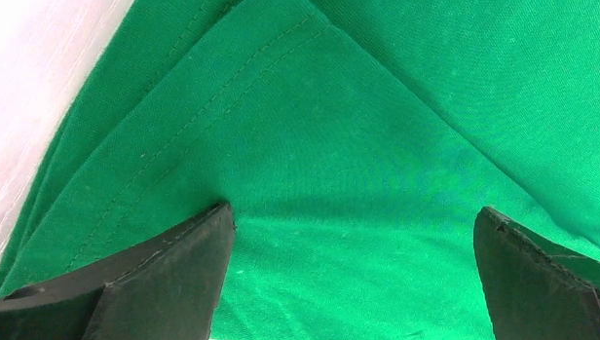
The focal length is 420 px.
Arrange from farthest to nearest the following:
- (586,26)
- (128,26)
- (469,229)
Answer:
(469,229), (586,26), (128,26)

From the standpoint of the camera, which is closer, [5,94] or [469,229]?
[5,94]

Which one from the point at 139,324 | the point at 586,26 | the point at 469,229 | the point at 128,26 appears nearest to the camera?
the point at 139,324

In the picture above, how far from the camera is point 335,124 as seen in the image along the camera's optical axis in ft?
0.462

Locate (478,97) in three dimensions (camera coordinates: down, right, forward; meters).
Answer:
(-0.027, 0.067, 0.151)

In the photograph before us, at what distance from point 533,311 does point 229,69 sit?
10.4 centimetres

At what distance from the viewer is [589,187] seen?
193mm

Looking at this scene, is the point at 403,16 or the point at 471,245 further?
the point at 471,245

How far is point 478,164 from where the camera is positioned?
0.166 metres

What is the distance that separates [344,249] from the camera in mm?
173

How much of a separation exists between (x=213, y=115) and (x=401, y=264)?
0.107 meters

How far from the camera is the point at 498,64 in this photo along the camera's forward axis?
0.146m

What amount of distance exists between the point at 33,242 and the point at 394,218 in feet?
0.405

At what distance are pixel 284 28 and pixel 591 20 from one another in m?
0.117

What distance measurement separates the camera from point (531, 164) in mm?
175

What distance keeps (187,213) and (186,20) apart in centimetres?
6.5

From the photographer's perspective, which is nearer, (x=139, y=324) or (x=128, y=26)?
(x=139, y=324)

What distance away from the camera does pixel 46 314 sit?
0.067 m

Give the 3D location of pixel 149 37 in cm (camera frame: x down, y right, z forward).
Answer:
(-3.6, -4.1, 11.9)

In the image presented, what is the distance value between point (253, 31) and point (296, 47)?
14 mm

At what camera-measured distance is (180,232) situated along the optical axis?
0.393 feet

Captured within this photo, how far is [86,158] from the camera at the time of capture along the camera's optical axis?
0.133m

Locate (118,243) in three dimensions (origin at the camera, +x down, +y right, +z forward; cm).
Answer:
(2.5, -6.1, 14.9)
